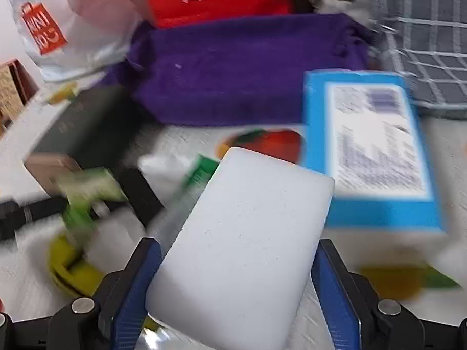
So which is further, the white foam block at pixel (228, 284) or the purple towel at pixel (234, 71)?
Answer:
purple towel
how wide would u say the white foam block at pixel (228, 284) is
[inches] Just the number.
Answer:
1.9
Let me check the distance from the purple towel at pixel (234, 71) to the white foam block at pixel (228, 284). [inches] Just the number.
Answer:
13.4
